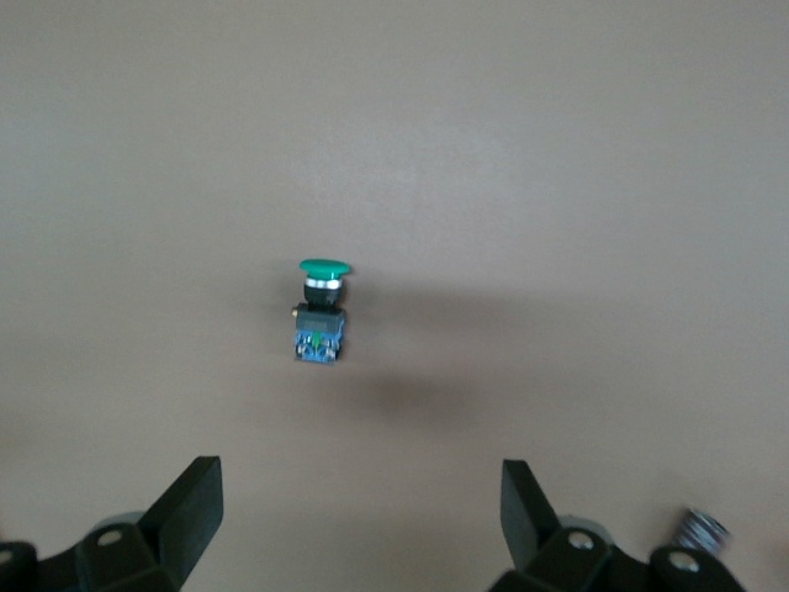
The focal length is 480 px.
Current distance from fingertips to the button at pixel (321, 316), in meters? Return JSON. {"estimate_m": 0.21}
